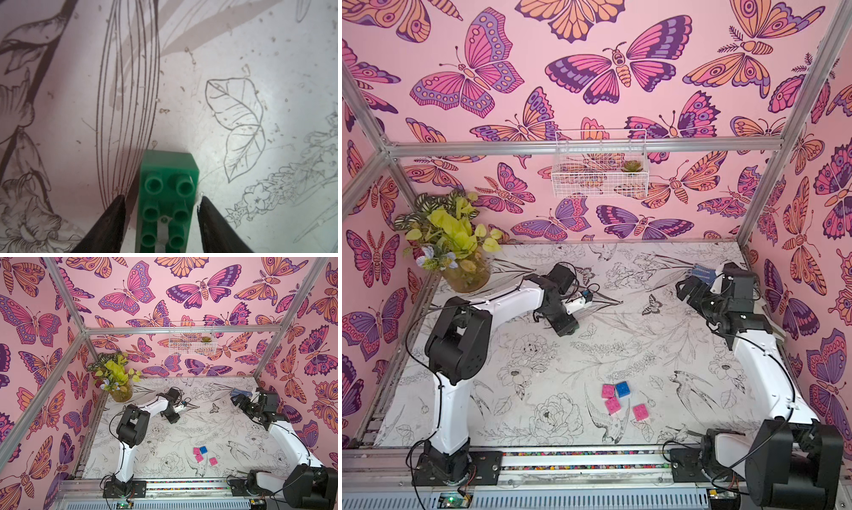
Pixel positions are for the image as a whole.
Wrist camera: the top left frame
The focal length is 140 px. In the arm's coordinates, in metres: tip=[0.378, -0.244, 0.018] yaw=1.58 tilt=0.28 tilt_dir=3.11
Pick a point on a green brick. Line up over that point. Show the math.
Green brick: pixel (166, 196)
Going straight down, the gripper lands at: (163, 204)
Gap right in the picture ≈ 0.002 m
Gap up in the picture ≈ 0.017 m
Picture right, in the arm's axes = (cos(yaw), sin(yaw)) = (cos(1.58), sin(1.58)) = (-0.009, 1.000)
Picture up, in the arm's axes = (-sin(yaw), cos(yaw)) = (-1.000, -0.009)
Move = gap right × picture right + gap up × picture up = 0.002 × (-0.009, 1.000) + 0.017 × (-1.000, -0.009) = (-0.017, 0.002) m
Target = tip + move = (0.378, -0.244) + (-0.017, 0.002) = (0.361, -0.242) m
Length of the move = √((-0.017)² + 0.002²) = 0.017 m
Lined up before moving (within 0.02 m)? 0.017 < 0.02, so yes
